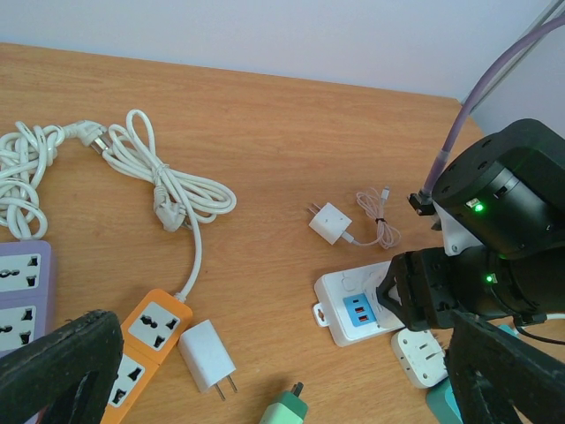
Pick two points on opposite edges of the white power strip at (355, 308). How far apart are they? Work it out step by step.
Real size ≈ 8.0 cm
Edge pixels: (347, 269), (362, 339)
Apparent size = √((362 - 347)² + (339 - 269)²) = 72 px
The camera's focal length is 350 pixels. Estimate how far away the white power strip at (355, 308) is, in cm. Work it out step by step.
Depth = focal length · real size / apparent size = 350 · 8.0 / 72 = 38.9 cm
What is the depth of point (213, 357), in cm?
29.5
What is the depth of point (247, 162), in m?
0.504
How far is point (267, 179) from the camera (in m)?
0.497
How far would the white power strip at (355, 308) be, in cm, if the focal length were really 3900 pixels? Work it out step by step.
Depth = focal length · real size / apparent size = 3900 · 8.0 / 72 = 433.3 cm
